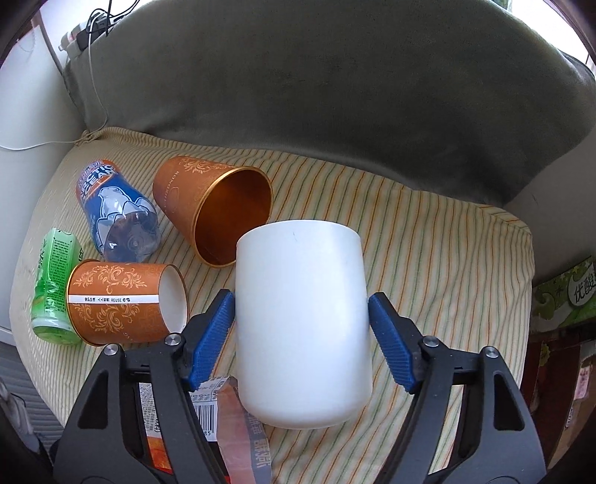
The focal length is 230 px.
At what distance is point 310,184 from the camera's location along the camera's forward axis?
196 millimetres

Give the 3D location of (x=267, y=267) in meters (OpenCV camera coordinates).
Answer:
(-0.014, 0.013, 0.097)

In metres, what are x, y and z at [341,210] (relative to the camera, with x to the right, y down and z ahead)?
(0.034, -0.020, 0.182)

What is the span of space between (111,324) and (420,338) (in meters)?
0.17

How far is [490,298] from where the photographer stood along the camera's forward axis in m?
0.14

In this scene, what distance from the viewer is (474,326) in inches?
5.11

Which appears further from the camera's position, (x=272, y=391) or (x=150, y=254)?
(x=150, y=254)

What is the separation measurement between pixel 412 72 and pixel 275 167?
0.16m

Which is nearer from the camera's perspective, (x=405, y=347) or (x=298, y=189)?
(x=405, y=347)

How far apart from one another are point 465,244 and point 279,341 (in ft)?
0.55

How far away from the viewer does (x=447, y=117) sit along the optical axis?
0.520 ft

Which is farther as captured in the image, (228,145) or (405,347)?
(228,145)

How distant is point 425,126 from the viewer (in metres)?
0.18

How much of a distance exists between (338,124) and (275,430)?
27.3cm

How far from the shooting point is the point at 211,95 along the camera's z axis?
0.726 feet

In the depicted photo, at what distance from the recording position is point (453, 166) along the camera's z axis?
200 mm

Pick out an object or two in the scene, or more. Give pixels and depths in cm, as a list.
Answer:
- striped cushion [440, 238]: 16.0 cm

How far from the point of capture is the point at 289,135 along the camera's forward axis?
0.791 feet
